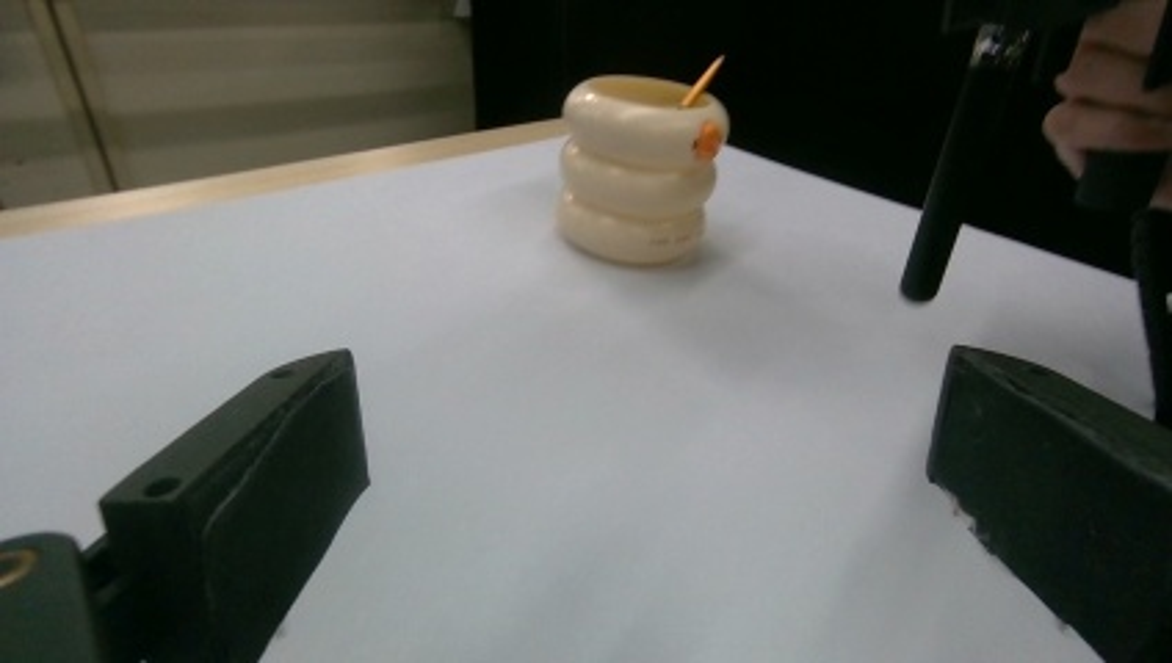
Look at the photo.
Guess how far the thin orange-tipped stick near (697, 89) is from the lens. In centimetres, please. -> 37.7 centimetres
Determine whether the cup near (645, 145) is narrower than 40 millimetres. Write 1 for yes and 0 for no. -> 0
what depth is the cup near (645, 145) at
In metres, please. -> 0.339 metres
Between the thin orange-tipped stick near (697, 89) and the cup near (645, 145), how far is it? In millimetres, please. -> 71 millimetres
